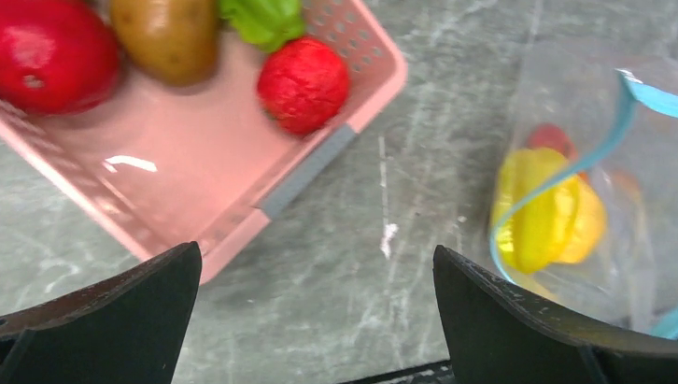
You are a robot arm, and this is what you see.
Quick sanity check: the surface at x=76, y=287 more than 200 mm out from the camera?
Answer: Yep
what is distance between the surface at x=124, y=323 and the surface at x=84, y=85
Give it in mm.
Answer: 189 mm
Could you figure out which of the surface at x=369, y=21 and the surface at x=640, y=359 is farther away?
Answer: The surface at x=369, y=21
